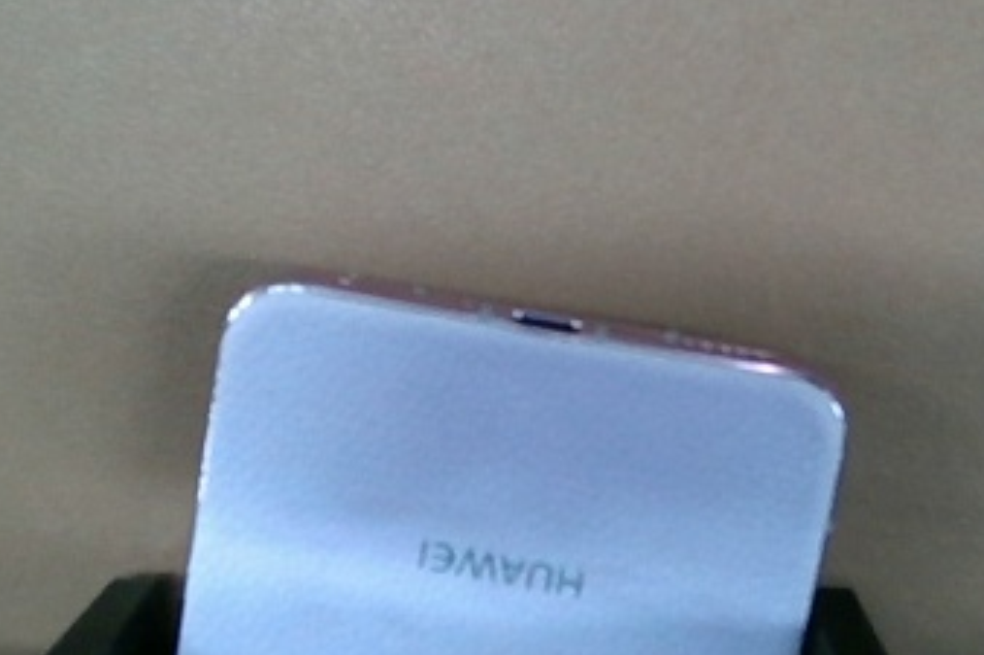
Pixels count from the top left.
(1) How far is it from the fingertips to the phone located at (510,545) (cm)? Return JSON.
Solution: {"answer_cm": 4.1}
